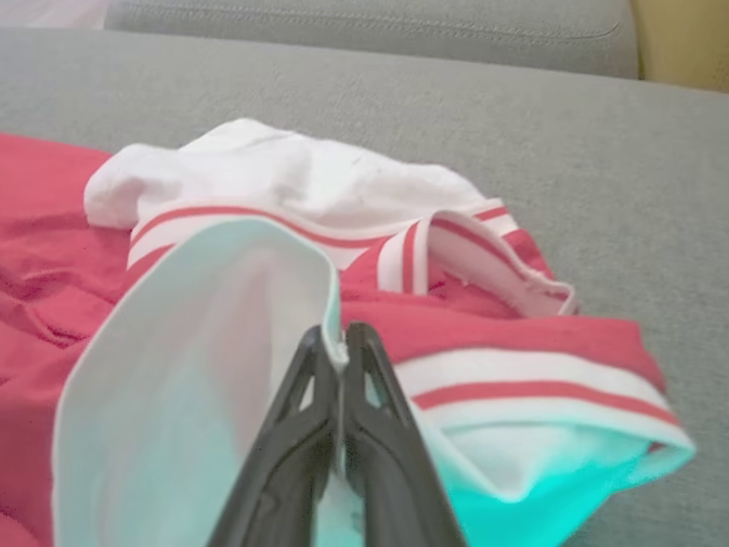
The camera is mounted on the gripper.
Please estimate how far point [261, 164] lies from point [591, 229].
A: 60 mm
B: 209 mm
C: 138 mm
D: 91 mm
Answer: C: 138 mm
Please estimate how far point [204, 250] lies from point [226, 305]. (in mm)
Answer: 14 mm
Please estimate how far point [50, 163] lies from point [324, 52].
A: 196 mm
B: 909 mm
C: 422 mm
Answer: A: 196 mm
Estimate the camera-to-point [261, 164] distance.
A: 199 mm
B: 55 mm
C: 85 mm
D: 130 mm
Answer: A: 199 mm
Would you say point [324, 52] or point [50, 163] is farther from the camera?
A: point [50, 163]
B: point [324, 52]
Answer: B: point [324, 52]
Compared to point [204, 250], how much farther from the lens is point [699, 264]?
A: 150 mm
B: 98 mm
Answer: B: 98 mm
